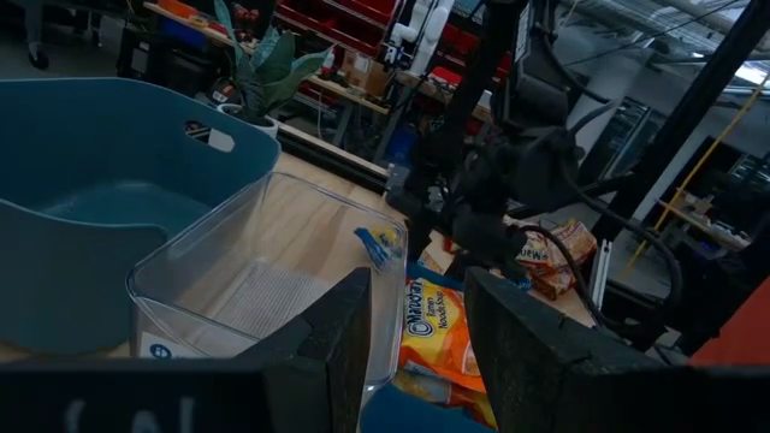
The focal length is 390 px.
How far would the fingers have to move in a straight line to touch the large teal bin at (111, 181)? Answer in mm. Roughly is fine.
=> 445
